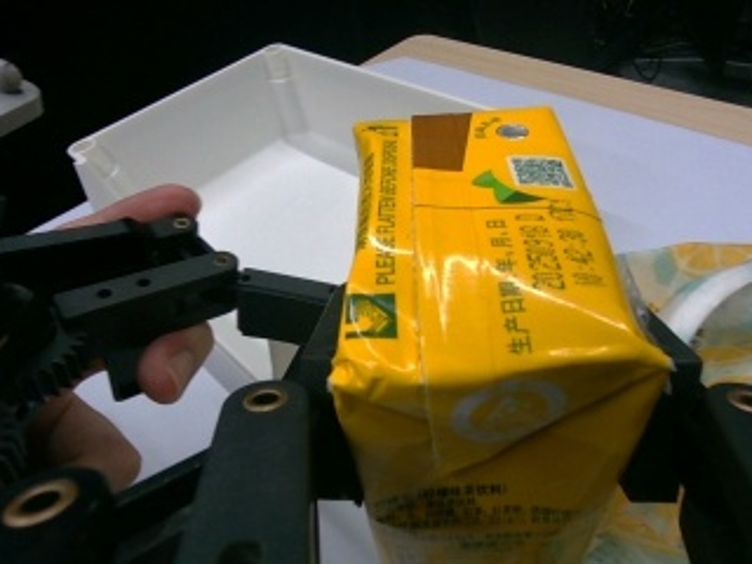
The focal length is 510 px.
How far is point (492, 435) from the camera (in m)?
0.071
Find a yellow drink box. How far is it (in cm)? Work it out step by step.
Location: (501, 370)
Opposite edges: (341, 336), (645, 336)
Size in the image = 645 - 341 = 304 px
Actual size: about 4.1 cm
Depth = focal length * actual size / size in the image = 510 * 4.1 / 304 = 6.9 cm
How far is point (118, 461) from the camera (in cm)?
16.1
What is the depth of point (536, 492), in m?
0.080
